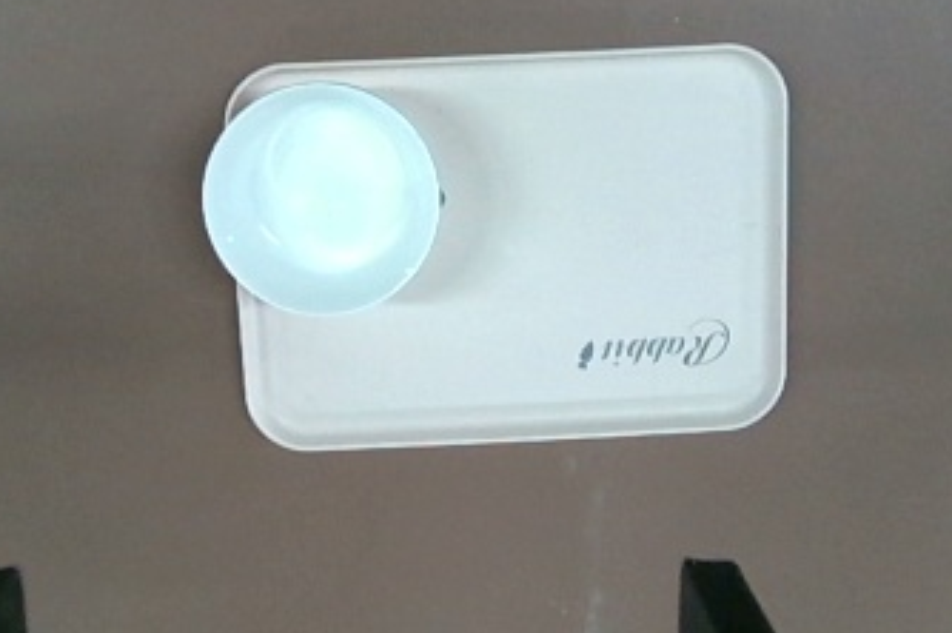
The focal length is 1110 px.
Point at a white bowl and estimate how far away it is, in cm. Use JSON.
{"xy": [320, 181], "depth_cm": 59.3}
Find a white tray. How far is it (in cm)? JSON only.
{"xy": [599, 289], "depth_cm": 62.3}
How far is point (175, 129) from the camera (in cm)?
60.6
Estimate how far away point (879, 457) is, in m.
0.644
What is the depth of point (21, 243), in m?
0.615
